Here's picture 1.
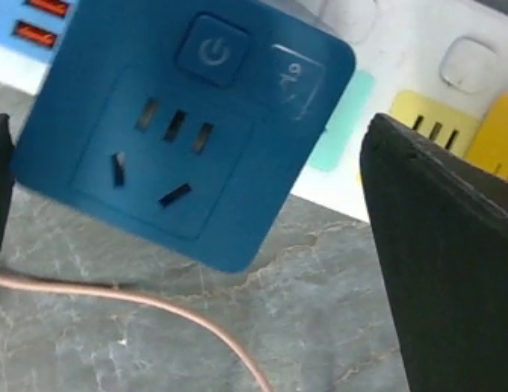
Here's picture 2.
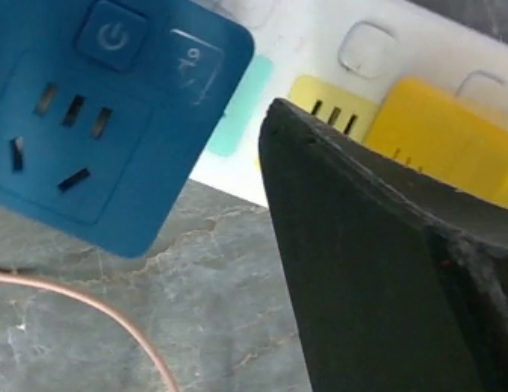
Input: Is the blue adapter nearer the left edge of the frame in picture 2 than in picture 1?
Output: yes
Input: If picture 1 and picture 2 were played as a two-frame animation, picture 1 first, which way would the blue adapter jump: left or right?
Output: left
